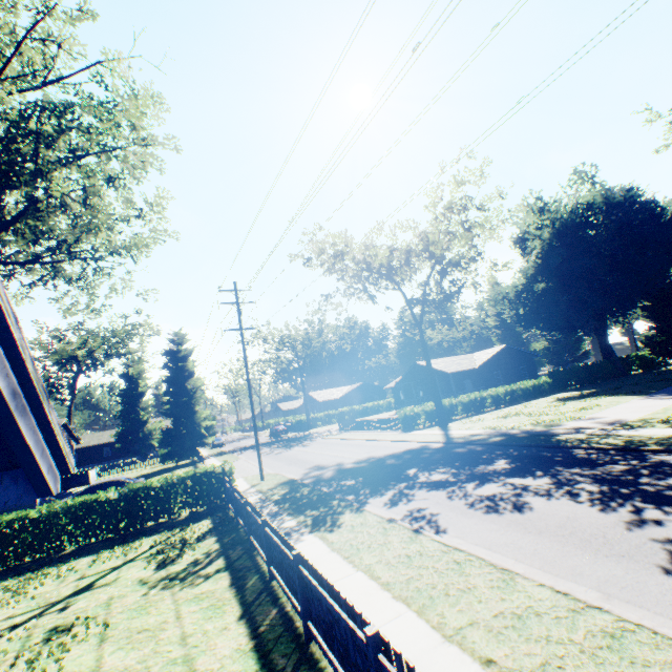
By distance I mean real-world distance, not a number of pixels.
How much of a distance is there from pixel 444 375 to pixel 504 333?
35.7 m

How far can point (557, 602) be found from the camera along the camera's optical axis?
16.2ft

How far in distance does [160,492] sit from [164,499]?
0.33 metres

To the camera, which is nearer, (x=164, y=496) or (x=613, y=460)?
(x=613, y=460)

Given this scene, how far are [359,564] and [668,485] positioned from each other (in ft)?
26.0

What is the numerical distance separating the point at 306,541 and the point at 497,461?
871cm

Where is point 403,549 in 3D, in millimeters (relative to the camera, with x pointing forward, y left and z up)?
(7480, -1508, -4757)

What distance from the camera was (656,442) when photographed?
11695mm

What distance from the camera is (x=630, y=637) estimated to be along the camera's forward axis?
4090 mm

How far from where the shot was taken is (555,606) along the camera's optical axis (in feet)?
15.9

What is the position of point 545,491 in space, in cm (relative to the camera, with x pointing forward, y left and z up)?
(948, -591, -440)

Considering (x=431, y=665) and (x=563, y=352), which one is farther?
(x=563, y=352)

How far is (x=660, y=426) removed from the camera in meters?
14.1

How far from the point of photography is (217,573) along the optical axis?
27.3 feet

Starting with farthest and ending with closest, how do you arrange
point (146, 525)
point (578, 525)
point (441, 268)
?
point (441, 268)
point (146, 525)
point (578, 525)

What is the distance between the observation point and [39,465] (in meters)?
2.51

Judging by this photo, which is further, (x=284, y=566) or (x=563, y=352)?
(x=563, y=352)

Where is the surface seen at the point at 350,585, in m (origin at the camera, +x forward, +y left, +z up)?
(6.47, -0.27, -4.80)

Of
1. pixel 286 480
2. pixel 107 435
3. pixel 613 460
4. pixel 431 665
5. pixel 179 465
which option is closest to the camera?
pixel 431 665

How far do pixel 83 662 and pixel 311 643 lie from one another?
13.7 ft

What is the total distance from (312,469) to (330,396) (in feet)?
160

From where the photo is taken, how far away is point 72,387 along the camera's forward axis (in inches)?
1535

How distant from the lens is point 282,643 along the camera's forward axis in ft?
17.6
